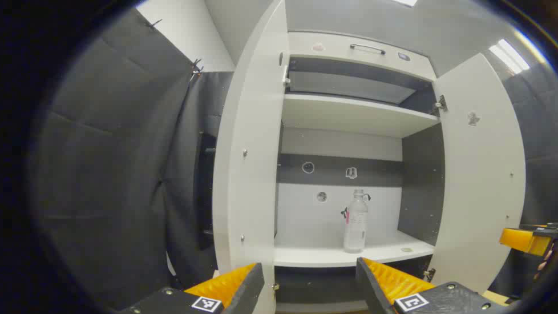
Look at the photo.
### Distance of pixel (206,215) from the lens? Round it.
85 cm.

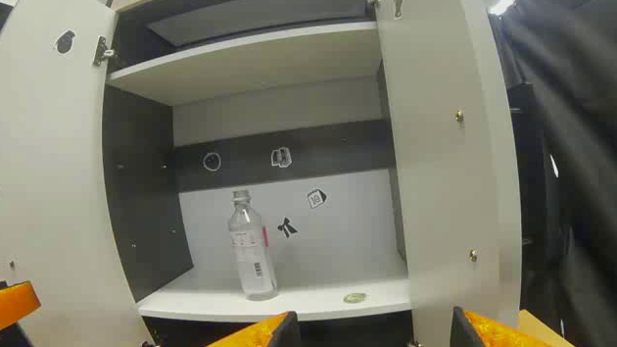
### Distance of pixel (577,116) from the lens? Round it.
67 cm.

